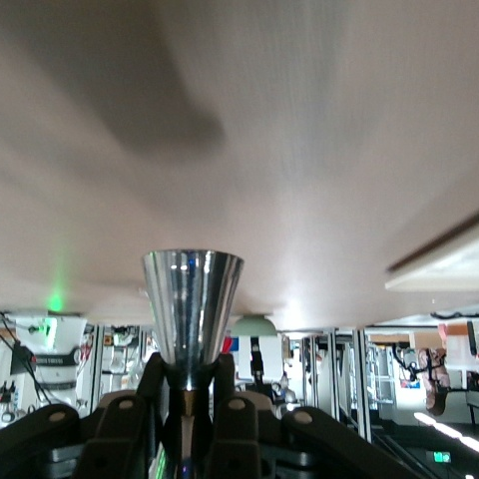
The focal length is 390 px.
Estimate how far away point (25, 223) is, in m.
0.247
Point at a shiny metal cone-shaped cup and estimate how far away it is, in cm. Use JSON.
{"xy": [193, 283], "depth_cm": 14.0}
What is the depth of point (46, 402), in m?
1.055
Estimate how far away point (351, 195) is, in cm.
19.4
